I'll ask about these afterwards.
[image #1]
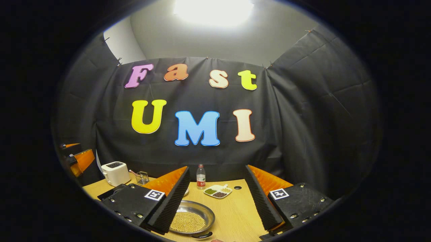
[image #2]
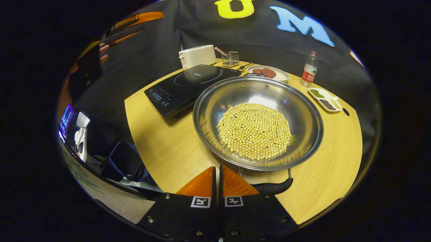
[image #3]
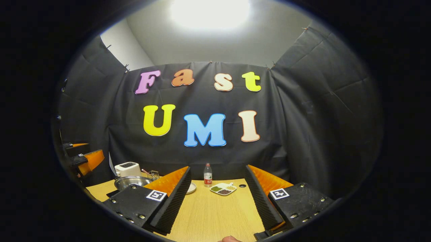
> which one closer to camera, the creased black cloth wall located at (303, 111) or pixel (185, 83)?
creased black cloth wall located at (303, 111)
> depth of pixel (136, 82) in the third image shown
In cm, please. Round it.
95
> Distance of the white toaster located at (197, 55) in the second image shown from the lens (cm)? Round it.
48
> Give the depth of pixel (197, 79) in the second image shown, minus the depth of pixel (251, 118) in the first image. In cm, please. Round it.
-52
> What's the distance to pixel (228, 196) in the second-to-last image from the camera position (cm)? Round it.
7
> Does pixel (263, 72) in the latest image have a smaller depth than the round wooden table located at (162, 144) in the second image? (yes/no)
no
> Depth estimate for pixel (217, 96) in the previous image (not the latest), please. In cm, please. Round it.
26
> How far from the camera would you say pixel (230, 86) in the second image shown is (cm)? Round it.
27
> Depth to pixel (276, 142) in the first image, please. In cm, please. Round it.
78
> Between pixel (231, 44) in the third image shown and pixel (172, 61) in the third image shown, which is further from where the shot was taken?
pixel (172, 61) in the third image shown
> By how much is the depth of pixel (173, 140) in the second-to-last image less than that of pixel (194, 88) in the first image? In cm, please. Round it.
63
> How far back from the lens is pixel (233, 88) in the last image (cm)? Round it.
98
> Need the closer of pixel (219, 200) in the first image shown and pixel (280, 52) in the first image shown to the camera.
pixel (219, 200) in the first image shown
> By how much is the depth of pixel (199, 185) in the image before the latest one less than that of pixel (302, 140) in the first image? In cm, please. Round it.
47
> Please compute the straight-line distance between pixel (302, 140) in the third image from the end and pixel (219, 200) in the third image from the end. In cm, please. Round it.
69
